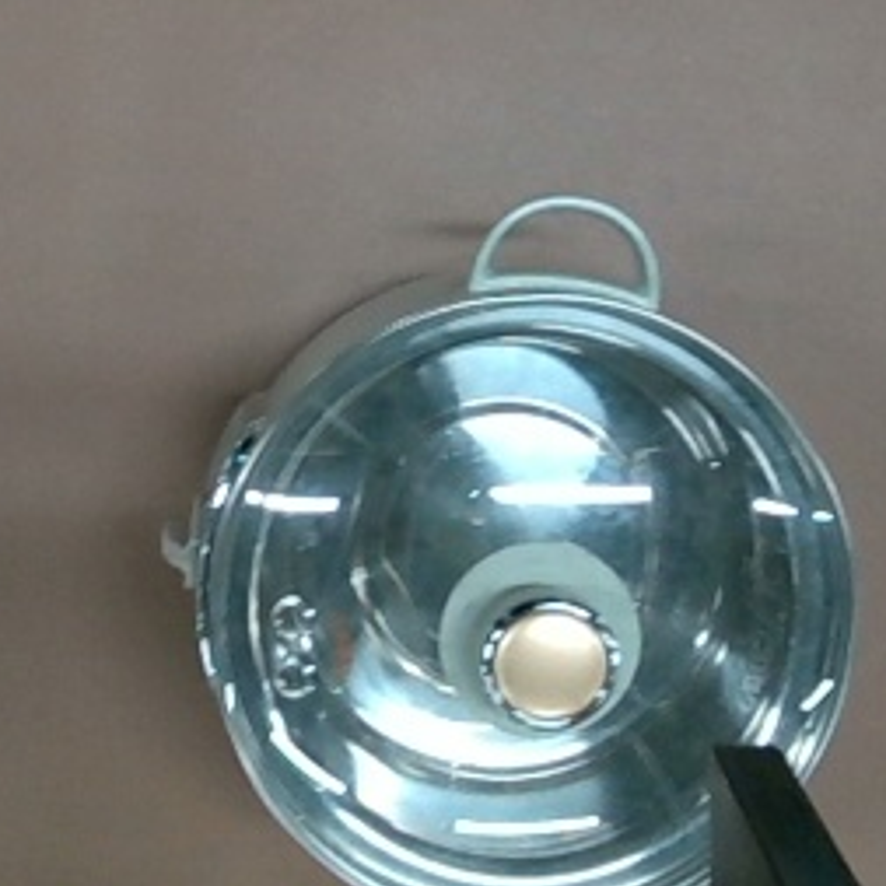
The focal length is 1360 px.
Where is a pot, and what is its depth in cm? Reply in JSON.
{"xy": [513, 555], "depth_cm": 47.5}
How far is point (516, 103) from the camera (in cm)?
62.2
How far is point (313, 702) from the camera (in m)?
0.533
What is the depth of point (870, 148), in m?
0.627
